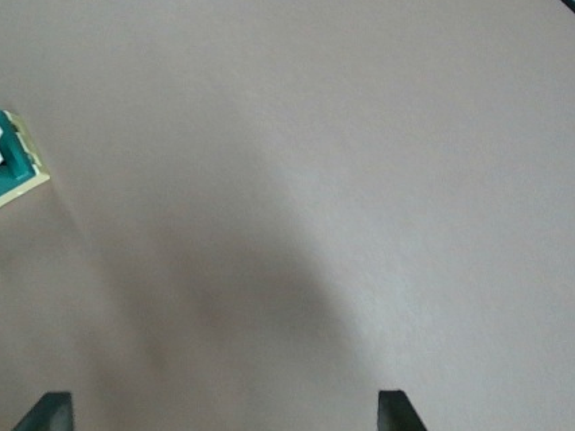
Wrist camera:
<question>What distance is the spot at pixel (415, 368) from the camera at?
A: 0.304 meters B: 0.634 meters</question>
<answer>A: 0.304 meters</answer>
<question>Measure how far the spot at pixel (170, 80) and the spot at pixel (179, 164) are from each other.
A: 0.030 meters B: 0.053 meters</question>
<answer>B: 0.053 meters</answer>
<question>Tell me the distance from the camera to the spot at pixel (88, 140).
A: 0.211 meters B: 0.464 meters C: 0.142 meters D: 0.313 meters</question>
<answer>D: 0.313 meters</answer>
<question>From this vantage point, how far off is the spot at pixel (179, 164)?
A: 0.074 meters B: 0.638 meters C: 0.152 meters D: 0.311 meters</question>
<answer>D: 0.311 meters</answer>
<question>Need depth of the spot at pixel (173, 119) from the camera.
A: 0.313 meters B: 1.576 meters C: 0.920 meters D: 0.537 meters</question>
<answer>A: 0.313 meters</answer>
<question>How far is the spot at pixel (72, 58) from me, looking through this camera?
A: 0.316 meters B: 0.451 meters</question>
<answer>A: 0.316 meters</answer>
